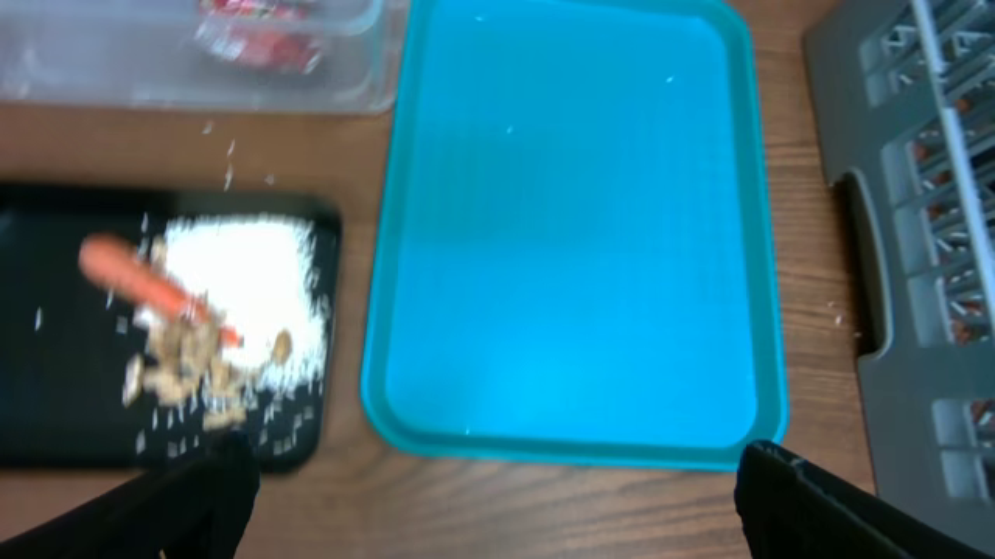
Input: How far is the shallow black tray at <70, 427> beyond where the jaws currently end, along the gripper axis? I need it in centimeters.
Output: 18.0 centimeters.
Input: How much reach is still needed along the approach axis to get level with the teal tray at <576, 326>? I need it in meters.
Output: 0.251 meters.
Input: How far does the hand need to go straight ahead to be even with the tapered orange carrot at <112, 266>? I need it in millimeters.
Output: 232 millimeters.
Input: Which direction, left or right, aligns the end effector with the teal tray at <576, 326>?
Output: Right.
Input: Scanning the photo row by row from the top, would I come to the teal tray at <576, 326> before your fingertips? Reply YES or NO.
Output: YES.
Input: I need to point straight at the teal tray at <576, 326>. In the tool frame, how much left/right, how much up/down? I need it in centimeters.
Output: 5.7 centimeters to the right, then 12.4 centimeters down.
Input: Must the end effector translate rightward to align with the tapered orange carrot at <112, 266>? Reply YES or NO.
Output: NO.
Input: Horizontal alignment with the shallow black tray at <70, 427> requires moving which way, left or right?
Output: Left.
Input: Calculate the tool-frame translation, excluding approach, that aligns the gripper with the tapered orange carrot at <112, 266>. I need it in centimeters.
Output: 25.7 centimeters to the left, then 6.6 centimeters down.
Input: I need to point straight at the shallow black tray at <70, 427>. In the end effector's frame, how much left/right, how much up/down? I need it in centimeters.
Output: 28.0 centimeters to the left, then 15.9 centimeters down.
